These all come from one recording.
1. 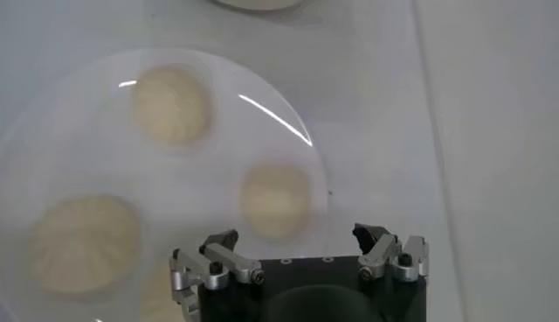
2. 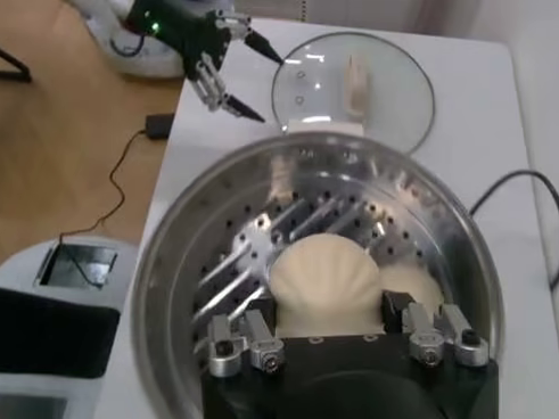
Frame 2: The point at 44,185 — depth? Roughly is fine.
Estimated at 146 centimeters.

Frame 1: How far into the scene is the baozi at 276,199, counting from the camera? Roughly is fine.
Roughly 35 centimeters.

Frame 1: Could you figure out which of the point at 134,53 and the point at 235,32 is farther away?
The point at 235,32 is further.

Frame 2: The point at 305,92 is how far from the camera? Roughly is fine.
Close to 64 centimeters.

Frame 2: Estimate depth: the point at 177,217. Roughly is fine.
Somewhere near 34 centimeters.

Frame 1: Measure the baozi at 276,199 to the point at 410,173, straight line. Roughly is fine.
About 23 centimeters.

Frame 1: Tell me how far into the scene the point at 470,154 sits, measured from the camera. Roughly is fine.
The point at 470,154 sits about 49 centimeters away.

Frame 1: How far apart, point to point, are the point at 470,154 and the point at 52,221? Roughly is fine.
Close to 58 centimeters.

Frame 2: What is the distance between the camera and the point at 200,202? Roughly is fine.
Roughly 37 centimeters from the viewpoint.

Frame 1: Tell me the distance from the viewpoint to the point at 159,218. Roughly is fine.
29 centimeters.

